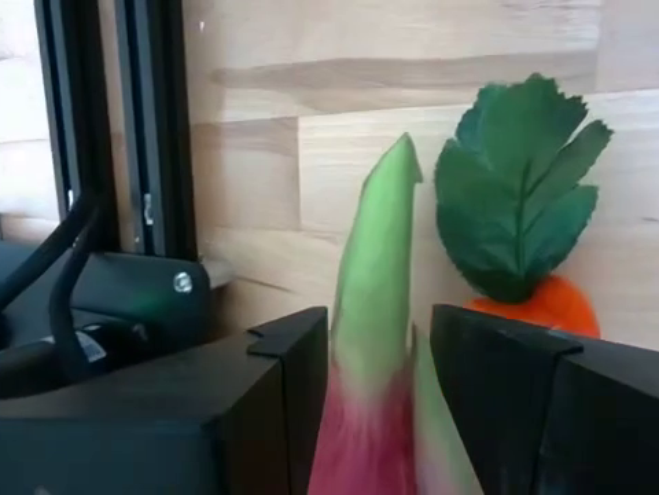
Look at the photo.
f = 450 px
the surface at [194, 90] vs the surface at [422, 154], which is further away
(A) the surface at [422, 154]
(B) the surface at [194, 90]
(B) the surface at [194, 90]
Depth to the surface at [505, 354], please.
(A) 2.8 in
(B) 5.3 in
(A) 2.8 in
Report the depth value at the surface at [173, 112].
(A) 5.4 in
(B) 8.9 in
(B) 8.9 in
